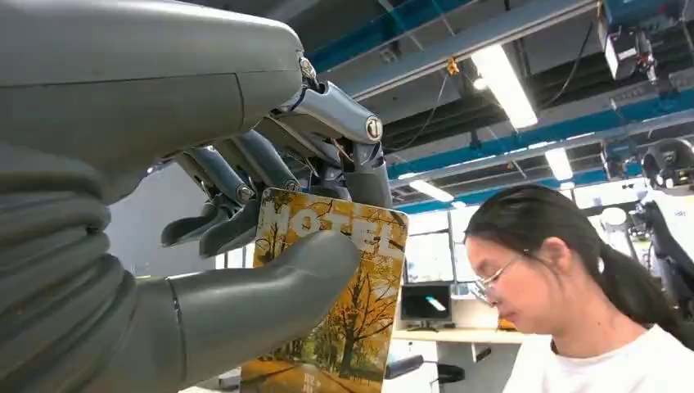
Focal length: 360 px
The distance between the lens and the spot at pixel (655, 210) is 183.0 cm.
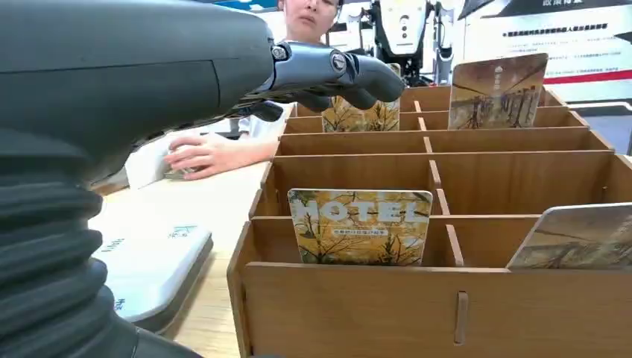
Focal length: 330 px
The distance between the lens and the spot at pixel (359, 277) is 14.0 cm.
